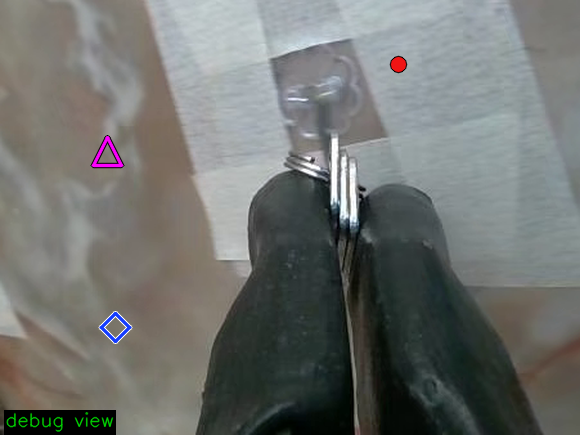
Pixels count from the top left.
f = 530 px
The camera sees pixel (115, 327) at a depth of 20.2 centimeters.
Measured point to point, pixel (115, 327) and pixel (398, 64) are 14.6 centimeters apart.
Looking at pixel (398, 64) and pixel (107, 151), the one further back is pixel (107, 151).
